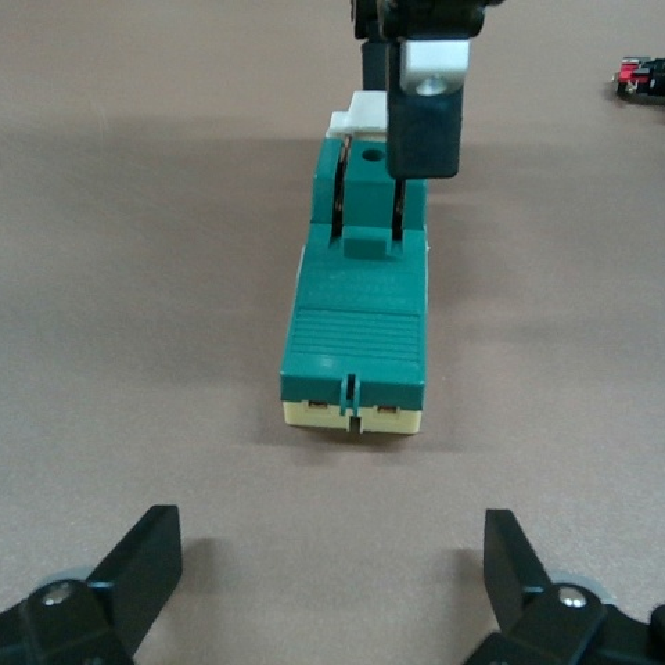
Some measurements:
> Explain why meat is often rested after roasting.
Resting lets the juices settle back through the meat, so fewer run out when it is carved.
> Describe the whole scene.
A teal-green device with a cream base and a white part at its far end lies on a plain brownish-grey surface. A black mechanical part reaches in from the top, and two black gripper fingers show at the bottom corners. A small red and black object sits near the right edge.
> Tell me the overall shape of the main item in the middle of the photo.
Long and roughly rectangular
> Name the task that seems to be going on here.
Robotic handling of an electrical switch
> How far are you from the load switch near 352,311? Measure from the fingertips. In centimeters, please.
7.2 centimeters.
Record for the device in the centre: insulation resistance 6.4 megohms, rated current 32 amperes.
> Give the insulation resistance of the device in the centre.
6.4 megohms
